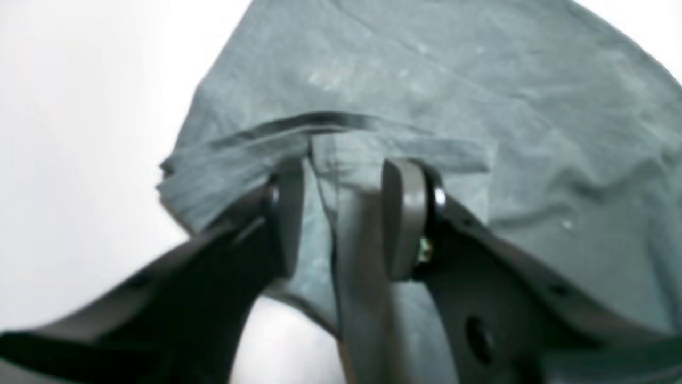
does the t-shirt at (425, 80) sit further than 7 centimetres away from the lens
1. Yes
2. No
1
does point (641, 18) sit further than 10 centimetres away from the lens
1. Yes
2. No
1
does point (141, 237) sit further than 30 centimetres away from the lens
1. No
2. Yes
1
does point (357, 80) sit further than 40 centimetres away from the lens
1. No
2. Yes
1
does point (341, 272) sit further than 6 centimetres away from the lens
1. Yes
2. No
1
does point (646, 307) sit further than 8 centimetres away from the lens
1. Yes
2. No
1
